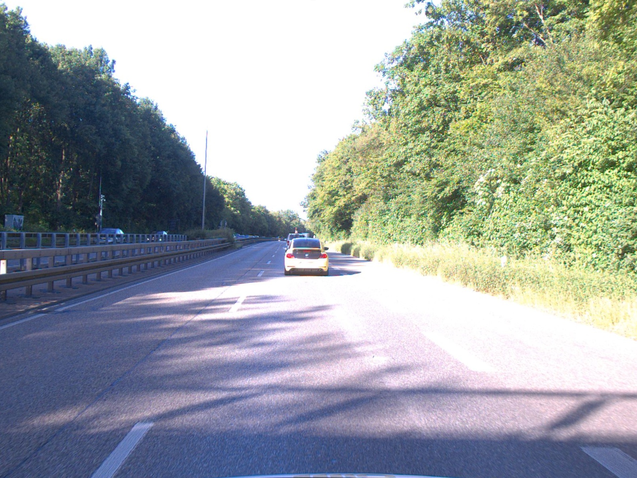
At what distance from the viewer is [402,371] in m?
7.58

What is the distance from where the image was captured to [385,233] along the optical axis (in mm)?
54972

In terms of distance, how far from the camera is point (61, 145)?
67.9m

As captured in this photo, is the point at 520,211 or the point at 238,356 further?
the point at 520,211

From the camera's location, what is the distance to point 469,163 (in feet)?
95.1

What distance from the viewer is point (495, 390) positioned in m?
6.58

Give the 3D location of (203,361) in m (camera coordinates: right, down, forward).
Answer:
(-1.43, 1.44, 7.98)

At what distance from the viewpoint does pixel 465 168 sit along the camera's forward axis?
29.0 m

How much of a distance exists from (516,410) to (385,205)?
159ft

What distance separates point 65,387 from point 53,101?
5397cm

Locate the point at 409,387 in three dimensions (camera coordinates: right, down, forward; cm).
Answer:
(95, 148, 675)

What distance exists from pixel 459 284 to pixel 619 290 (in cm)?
923

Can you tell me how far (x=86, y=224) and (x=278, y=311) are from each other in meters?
71.8

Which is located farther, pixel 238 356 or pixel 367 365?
pixel 238 356

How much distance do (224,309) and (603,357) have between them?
297 inches

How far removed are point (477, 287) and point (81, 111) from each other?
57638mm

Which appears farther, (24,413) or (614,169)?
(614,169)

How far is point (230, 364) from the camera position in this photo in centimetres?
778

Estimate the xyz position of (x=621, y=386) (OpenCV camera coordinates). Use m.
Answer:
(3.26, 1.51, 6.96)

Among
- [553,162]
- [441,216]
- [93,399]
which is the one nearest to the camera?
[93,399]

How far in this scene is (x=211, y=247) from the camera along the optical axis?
45.4 m

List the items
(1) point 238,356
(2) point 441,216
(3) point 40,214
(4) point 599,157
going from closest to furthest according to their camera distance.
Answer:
(1) point 238,356 < (4) point 599,157 < (2) point 441,216 < (3) point 40,214

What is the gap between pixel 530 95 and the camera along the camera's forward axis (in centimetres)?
3056
